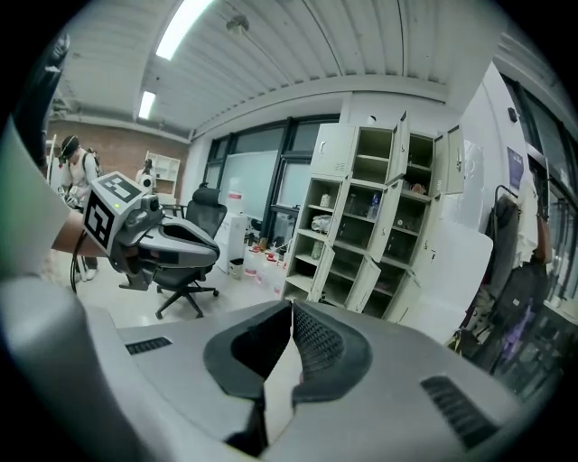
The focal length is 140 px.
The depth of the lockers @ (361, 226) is 121cm.
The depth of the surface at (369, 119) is 77cm.
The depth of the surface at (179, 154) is 325cm.
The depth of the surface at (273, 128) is 220cm.
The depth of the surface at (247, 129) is 249cm.
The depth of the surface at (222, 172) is 295cm.
